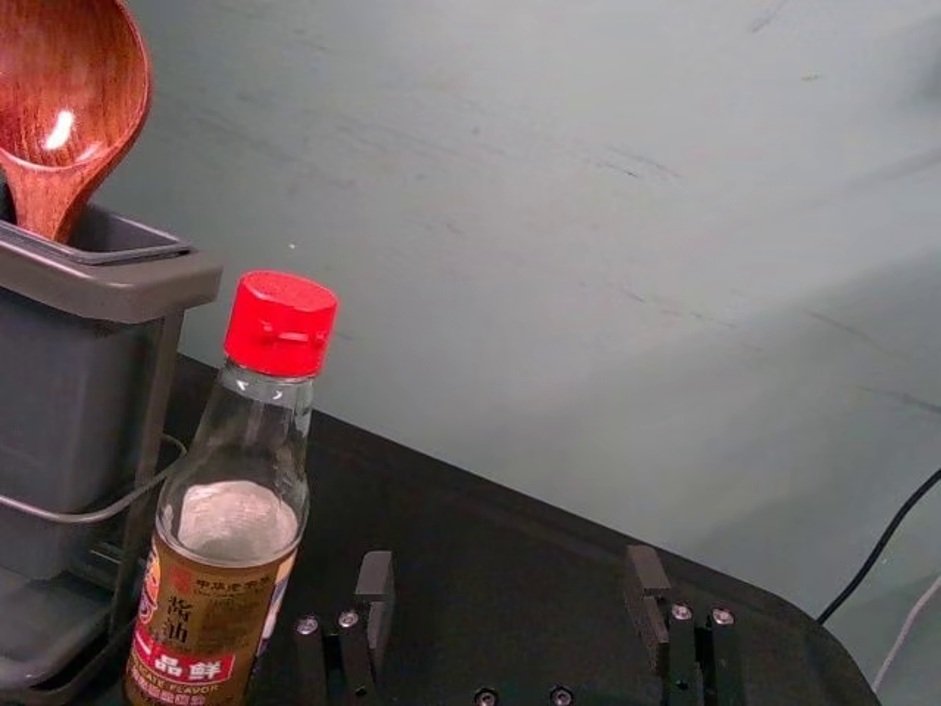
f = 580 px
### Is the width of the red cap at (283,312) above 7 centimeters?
no

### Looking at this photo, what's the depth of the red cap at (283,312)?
about 160 millimeters

